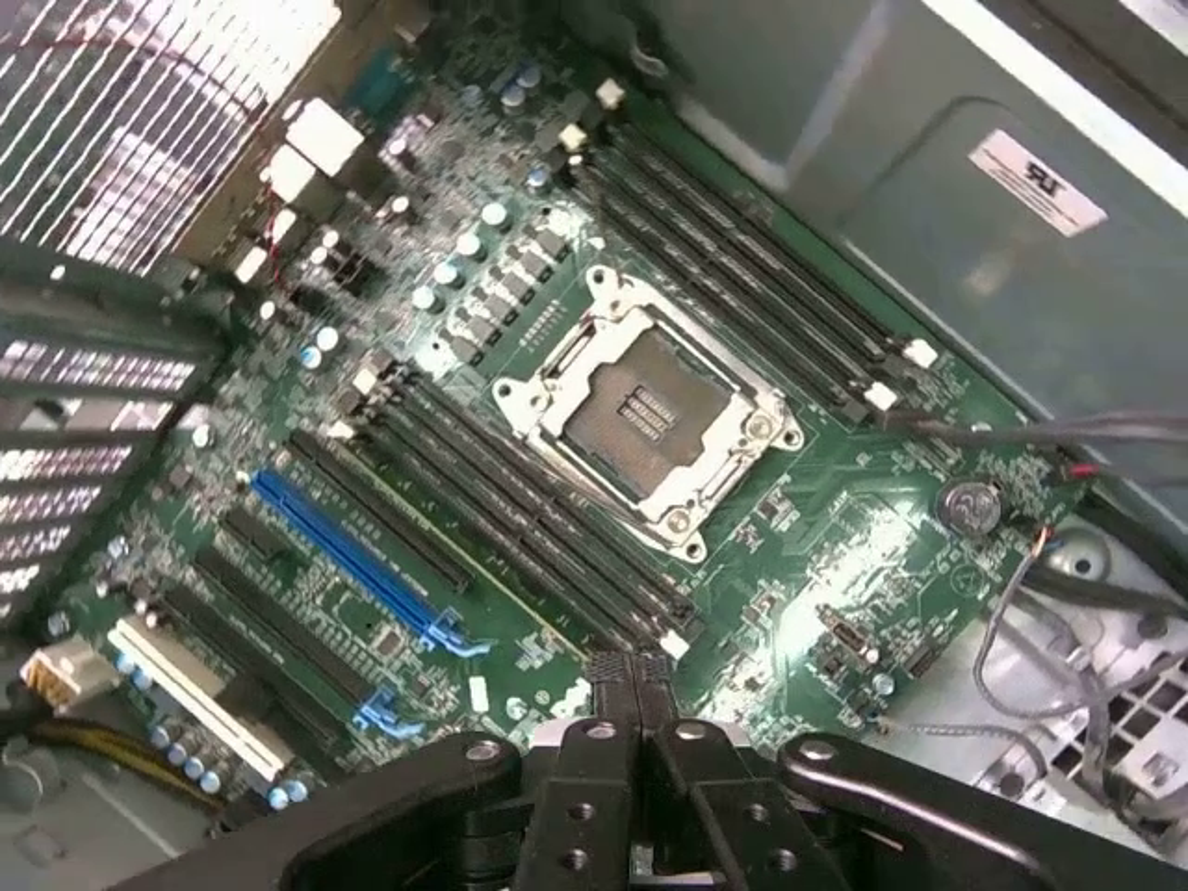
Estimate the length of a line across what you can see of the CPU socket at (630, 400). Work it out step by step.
Actual span ~ 8.5 cm
Opposite edges: (561, 343), (733, 485)
Span in pixels = sqrt((733 - 561)**2 + (485 - 343)**2) = 223 px
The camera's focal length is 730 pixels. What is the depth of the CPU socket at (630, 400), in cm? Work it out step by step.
Depth = focal length * actual span / span in pixels = 730 * 8.5 / 223 = 27.8 cm
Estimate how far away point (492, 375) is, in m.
0.284
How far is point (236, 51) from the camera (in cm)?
22.0
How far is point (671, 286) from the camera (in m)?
0.279
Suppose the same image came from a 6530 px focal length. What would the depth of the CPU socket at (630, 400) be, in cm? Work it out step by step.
Depth = focal length * actual span / span in pixels = 6530 * 8.5 / 223 = 248.9 cm
